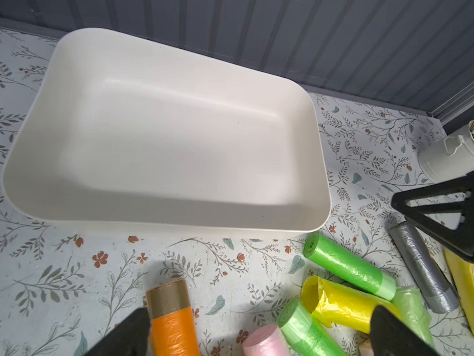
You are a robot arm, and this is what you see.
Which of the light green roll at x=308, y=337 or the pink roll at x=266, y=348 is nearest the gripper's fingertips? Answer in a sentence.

The pink roll, it's closer.

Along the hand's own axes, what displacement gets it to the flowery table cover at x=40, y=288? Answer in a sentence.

The gripper should go 23.4 cm left, 10.6 cm down and 10.8 cm forward.

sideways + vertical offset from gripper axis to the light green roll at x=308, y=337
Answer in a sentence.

In the end effector's frame, pointing the fingers straight at the light green roll at x=308, y=337 calls for a shift of 6.1 cm right and 18.2 cm down.

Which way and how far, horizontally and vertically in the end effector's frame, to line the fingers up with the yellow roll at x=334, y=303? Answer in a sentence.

In the gripper's own frame, pointing the fingers straight at the yellow roll at x=334, y=303 calls for a shift of 10.0 cm right and 16.4 cm down.

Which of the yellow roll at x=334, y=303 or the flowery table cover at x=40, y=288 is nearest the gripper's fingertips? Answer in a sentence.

The yellow roll, it's closer.

